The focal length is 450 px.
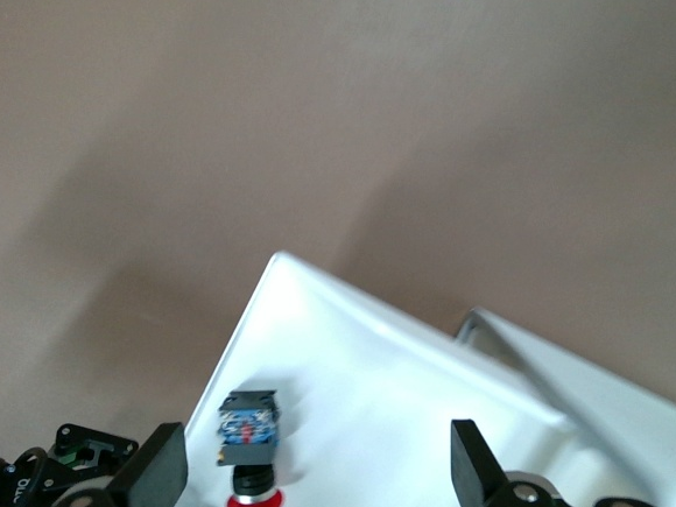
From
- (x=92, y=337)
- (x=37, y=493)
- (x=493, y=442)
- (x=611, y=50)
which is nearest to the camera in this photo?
(x=37, y=493)

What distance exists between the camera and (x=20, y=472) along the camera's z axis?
0.941ft

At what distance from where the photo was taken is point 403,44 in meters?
0.404

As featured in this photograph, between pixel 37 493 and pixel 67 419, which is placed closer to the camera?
pixel 37 493

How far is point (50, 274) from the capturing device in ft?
1.467

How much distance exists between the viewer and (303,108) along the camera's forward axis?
1.363 feet

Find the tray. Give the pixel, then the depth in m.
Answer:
[380, 379], 0.318 m

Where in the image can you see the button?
(248, 432)

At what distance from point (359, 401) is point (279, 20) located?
0.330m

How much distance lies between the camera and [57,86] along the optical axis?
417 mm

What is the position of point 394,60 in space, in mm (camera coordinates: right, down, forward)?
(51, -173, 406)

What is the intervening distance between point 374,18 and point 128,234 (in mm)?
304

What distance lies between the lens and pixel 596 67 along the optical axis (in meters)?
0.402

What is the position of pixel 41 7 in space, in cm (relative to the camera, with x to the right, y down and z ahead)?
(-26.1, -21.7, 40.6)

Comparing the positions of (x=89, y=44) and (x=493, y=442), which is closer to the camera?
(x=493, y=442)

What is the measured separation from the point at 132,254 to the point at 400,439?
0.304 m

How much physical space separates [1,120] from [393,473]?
466 millimetres

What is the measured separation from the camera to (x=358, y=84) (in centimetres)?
41.1

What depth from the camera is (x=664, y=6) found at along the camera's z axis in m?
0.392
